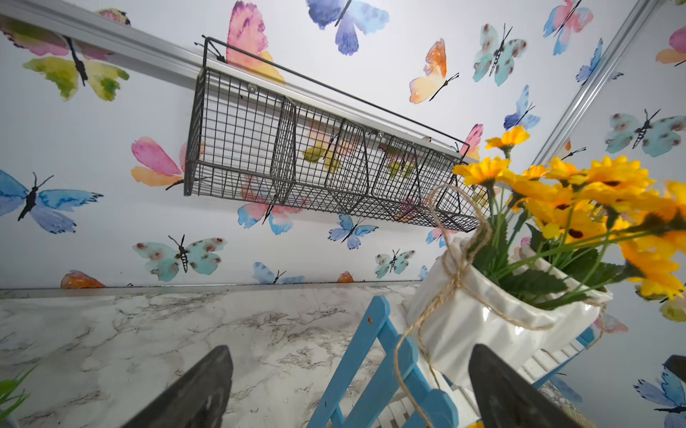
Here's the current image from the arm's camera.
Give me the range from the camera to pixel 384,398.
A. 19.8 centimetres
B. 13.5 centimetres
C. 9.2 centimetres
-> A
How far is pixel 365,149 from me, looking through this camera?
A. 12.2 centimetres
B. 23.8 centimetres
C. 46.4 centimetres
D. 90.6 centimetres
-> C
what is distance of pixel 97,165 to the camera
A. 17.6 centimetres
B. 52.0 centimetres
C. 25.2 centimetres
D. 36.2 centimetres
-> D
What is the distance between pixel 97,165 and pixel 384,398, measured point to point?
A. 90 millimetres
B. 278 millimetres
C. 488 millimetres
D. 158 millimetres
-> C
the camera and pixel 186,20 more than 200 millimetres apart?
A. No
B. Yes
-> B
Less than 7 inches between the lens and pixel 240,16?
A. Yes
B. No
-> B
